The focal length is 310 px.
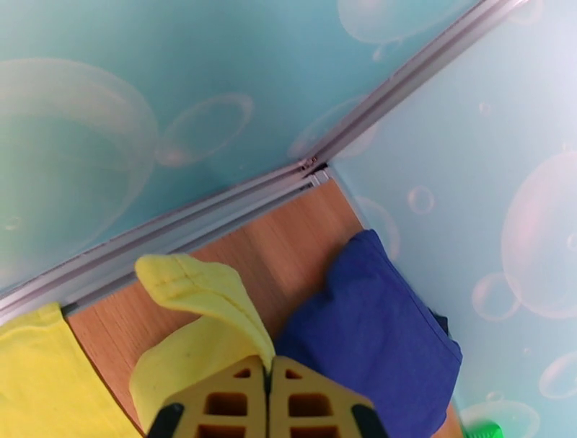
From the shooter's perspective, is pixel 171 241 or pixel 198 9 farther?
pixel 171 241

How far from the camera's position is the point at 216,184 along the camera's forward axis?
15.97 inches

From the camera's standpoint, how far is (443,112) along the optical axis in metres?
0.381

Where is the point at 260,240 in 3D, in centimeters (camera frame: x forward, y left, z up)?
(39.5, 1.3, -2.5)

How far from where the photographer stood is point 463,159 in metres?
0.386

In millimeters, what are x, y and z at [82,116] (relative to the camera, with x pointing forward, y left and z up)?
(146, 113, 63)

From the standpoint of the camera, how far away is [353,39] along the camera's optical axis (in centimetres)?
23.7

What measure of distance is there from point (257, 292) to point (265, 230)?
0.283 feet

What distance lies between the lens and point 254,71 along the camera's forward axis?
21.7 cm

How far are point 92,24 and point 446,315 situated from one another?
641 millimetres

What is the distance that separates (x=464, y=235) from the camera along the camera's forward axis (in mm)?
427

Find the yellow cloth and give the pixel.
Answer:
[202,302]

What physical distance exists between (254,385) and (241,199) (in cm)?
39.0

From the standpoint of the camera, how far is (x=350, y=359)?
0.327 metres

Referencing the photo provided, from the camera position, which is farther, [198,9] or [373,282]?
[373,282]

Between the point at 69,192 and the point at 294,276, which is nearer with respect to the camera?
the point at 69,192

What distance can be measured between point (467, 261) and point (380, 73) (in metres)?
0.338

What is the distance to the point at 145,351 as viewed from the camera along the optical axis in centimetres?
27.2
